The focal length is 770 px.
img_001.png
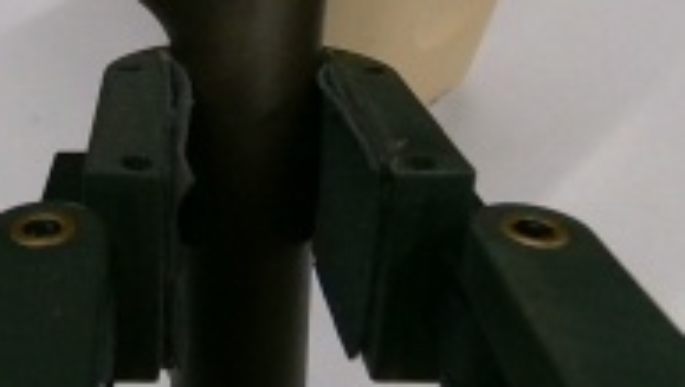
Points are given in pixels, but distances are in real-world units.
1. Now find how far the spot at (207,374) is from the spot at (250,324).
roughly 0.4 inches
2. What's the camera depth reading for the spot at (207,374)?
roughly 4.1 inches
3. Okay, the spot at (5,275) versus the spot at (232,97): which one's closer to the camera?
the spot at (5,275)
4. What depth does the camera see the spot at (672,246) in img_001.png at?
roughly 10.3 inches
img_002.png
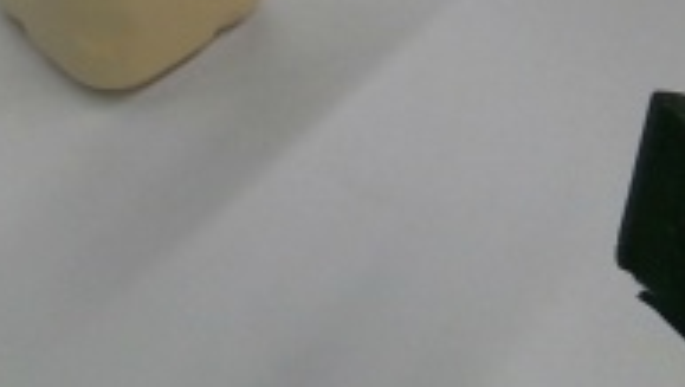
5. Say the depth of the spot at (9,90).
roughly 9.6 inches
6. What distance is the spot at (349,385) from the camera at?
roughly 8.3 inches
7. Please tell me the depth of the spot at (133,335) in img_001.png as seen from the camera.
roughly 3.1 inches
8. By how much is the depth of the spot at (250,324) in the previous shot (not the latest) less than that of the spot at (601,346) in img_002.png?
5.0 inches
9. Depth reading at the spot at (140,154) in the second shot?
roughly 9.4 inches
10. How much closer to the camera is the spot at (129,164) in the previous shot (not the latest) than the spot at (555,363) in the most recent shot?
5.8 inches
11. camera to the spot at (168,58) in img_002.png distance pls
roughly 9.7 inches
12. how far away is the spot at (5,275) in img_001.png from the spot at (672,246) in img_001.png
roughly 9.3 inches
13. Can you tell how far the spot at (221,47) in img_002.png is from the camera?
roughly 10.5 inches
